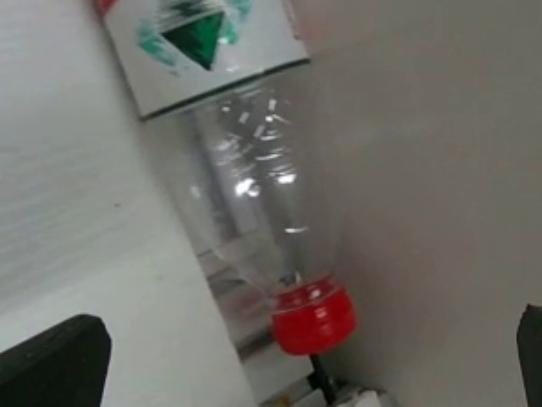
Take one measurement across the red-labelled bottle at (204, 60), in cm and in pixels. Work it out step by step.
Actual span ≈ 5.8 cm
Edges: (132, 88), (293, 26)
Apparent span = √((293 − 132)² + (88 − 26)²) = 173 px
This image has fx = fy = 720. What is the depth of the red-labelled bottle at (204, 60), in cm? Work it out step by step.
Depth = focal length × actual span / apparent span = 720 × 5.8 / 173 = 24.1 cm
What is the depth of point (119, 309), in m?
0.251
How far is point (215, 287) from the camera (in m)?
0.274
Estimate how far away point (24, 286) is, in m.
0.234
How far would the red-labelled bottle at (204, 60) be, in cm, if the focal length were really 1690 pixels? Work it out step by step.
Depth = focal length × actual span / apparent span = 1690 × 5.8 / 173 = 56.7 cm
